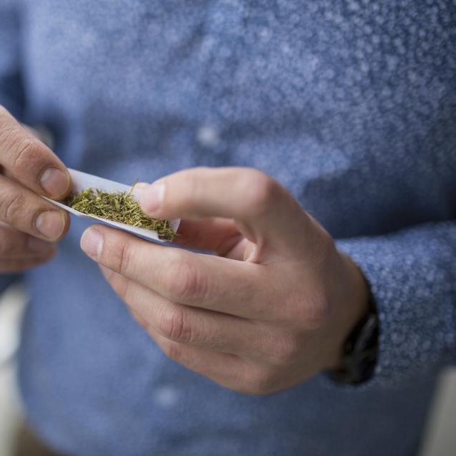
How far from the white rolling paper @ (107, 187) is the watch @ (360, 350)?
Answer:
~4.8 inches
